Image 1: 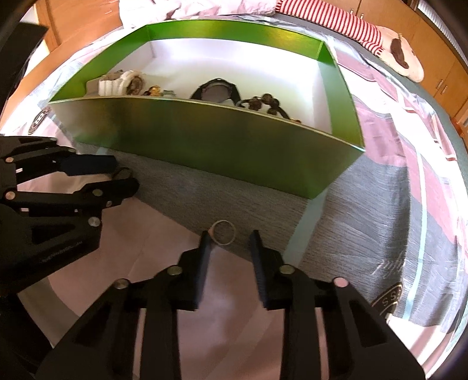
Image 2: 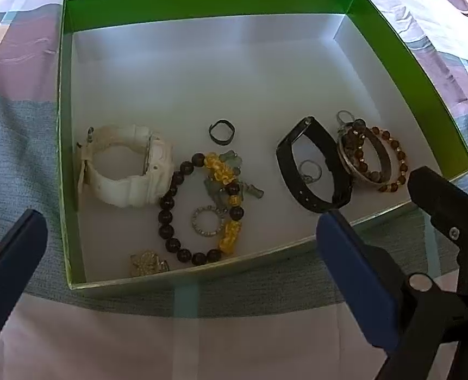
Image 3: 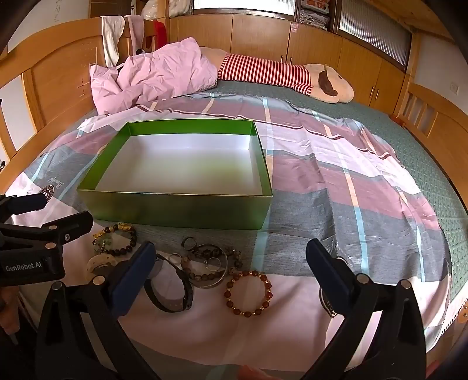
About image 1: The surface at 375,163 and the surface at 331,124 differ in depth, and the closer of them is the surface at 331,124.
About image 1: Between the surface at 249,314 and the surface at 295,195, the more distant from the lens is the surface at 295,195.
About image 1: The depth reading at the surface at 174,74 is 210 millimeters.
